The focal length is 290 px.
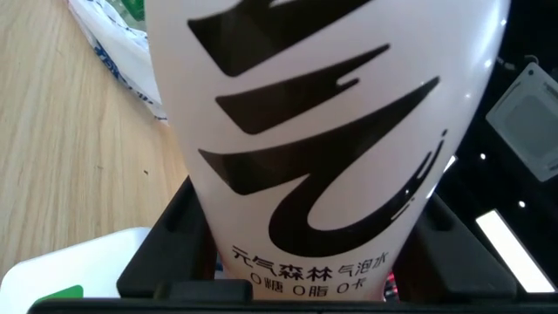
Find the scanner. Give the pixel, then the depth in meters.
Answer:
(52, 270), 0.103 meters

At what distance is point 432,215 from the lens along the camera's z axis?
87 mm

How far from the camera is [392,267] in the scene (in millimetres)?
89

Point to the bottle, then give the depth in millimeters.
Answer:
(323, 131), 50 millimeters

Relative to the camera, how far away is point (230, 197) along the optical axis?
64 millimetres

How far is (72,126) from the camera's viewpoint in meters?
0.185

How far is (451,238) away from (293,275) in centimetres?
4.4

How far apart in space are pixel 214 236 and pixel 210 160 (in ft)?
0.104

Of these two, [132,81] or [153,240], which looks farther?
[132,81]

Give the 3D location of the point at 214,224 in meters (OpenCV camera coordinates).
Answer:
(-0.017, 0.018, 0.076)

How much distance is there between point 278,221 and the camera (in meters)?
0.063

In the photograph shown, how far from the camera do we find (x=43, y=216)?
138 millimetres

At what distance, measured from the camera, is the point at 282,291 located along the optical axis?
7.9cm

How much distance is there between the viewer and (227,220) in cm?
6.9

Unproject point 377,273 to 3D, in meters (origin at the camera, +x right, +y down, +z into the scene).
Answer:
(0.028, 0.033, 0.080)

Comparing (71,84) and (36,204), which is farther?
(71,84)

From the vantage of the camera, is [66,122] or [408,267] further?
[66,122]

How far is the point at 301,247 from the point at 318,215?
11 millimetres

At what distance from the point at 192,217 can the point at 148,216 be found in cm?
16.9
